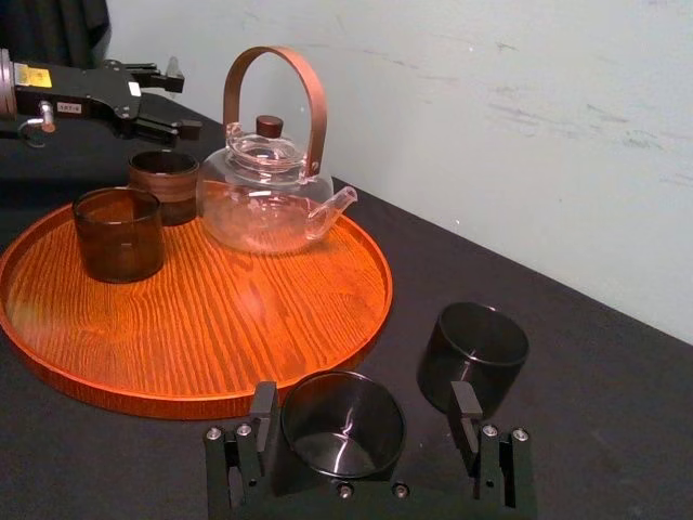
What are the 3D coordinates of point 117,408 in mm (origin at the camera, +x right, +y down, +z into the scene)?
(-143, 88, 261)

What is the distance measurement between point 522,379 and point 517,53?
1.145 ft

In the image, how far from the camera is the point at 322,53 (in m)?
0.62

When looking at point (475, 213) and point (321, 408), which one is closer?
point (321, 408)

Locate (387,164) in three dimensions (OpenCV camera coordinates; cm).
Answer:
(5.5, -14.7, 61.2)

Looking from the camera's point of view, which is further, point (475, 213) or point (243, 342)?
point (475, 213)

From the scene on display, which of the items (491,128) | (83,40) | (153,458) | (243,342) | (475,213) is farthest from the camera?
(83,40)

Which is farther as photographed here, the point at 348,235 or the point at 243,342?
the point at 348,235

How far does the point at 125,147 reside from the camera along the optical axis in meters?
0.61

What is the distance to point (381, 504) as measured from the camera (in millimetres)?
117

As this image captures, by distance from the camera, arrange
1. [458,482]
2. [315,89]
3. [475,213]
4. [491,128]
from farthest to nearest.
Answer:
[475,213]
[491,128]
[315,89]
[458,482]

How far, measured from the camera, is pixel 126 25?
34.83 inches

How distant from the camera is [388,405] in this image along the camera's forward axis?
0.25m

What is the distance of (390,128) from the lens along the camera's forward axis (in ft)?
1.94

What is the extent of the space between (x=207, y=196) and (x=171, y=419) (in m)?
0.22

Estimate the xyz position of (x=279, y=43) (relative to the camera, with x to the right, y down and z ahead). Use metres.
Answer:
(-0.107, -0.345, 0.656)

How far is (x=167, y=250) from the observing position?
416 millimetres

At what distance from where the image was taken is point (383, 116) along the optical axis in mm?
590

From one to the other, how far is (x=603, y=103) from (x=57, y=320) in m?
0.53

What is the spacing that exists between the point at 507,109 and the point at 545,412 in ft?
1.11

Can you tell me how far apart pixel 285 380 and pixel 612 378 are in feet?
0.95

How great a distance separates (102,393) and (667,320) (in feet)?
1.77

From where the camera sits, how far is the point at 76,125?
66.3 centimetres
